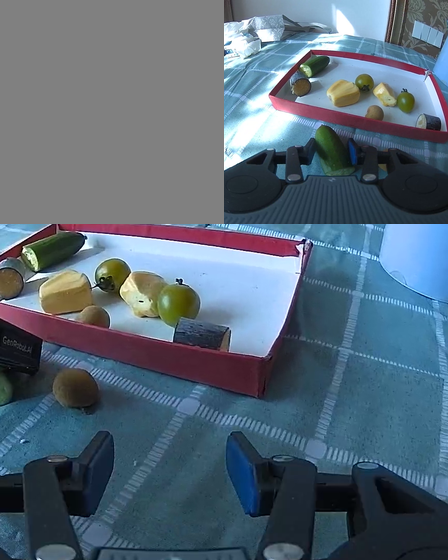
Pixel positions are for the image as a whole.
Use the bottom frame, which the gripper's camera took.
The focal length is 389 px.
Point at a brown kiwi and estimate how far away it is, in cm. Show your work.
Position in the image: (76, 387)
Edges: (52, 387), (99, 389)
Size in the image = √((99 − 52)² + (389 − 387)²) = 47 px
Actual size ≈ 3.2 cm
Depth = focal length × actual size / size in the image = 389 × 3.2 / 47 = 26.5 cm
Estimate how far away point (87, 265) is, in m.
0.431
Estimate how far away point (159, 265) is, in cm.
41.3
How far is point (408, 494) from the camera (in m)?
0.069
